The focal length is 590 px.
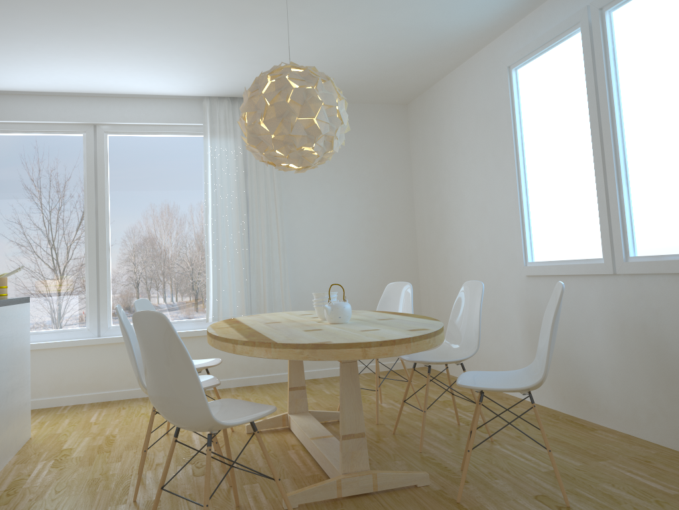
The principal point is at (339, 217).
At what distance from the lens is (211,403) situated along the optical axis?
2.51 metres

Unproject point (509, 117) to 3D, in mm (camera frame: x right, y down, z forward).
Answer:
(1235, -730, 4261)

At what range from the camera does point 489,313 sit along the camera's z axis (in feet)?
15.4

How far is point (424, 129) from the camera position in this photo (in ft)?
19.0

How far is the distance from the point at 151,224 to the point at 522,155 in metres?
3.33

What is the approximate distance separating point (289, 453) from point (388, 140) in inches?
141

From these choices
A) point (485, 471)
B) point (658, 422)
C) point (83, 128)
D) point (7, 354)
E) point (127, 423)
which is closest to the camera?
point (485, 471)

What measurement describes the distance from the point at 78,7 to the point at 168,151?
204 cm

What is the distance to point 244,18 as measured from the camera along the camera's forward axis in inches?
153

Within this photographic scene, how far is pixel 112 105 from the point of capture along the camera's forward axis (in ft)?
17.6

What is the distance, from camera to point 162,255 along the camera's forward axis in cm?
543

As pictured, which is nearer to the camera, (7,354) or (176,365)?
(176,365)

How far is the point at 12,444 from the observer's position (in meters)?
3.53

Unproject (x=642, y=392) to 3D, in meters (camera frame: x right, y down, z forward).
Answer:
(1.65, 0.95, 3.19)

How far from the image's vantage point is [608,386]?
344 centimetres

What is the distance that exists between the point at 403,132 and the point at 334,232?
130 centimetres

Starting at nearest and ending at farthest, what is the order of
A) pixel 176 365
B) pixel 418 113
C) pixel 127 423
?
pixel 176 365 < pixel 127 423 < pixel 418 113

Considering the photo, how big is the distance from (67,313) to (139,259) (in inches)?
29.6

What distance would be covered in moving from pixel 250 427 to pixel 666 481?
2.35 meters

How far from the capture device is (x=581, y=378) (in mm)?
3667

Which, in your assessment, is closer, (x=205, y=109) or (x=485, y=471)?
(x=485, y=471)

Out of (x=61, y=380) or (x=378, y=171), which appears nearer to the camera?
(x=61, y=380)

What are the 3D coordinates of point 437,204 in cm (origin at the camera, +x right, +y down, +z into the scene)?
(93, -13, 554)
